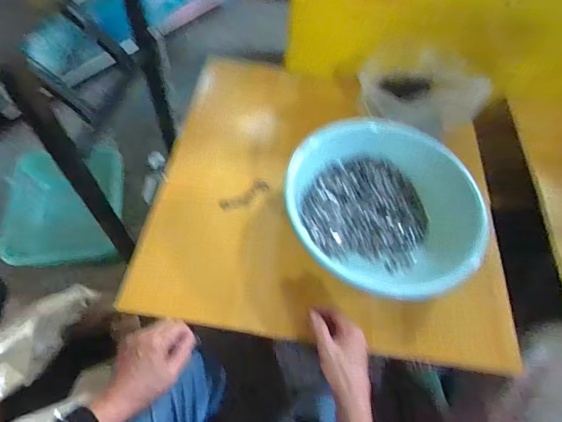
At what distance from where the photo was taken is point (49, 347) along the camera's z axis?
0.641 m

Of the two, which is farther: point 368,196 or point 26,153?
point 26,153

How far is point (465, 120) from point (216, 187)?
0.498 m

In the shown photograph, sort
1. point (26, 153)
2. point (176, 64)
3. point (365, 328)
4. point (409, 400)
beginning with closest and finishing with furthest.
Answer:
1. point (365, 328)
2. point (409, 400)
3. point (26, 153)
4. point (176, 64)

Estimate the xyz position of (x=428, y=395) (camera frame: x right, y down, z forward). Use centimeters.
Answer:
(36.4, 45.3, 87.9)

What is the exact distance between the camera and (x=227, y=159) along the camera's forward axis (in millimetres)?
660

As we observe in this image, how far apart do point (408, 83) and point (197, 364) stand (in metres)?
0.660

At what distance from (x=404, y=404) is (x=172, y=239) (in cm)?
73.8

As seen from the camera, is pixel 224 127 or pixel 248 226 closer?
pixel 248 226

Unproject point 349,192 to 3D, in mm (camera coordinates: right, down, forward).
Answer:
(121, -32, 631)

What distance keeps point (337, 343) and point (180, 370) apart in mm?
219

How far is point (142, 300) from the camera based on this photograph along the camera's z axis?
0.535 meters

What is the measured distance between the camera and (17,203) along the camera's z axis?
1.039 metres

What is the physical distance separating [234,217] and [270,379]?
412 millimetres

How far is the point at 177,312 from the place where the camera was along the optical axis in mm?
529

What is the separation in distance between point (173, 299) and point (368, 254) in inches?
12.47

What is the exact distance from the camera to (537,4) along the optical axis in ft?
3.161

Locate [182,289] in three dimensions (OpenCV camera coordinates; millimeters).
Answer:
(-151, 119, 547)

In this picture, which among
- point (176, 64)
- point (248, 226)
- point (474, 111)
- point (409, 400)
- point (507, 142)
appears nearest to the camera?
point (248, 226)

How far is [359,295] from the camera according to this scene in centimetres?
54.4

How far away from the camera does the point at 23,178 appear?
41.17 inches

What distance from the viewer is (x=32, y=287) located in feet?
3.043

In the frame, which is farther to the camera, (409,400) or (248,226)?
(409,400)
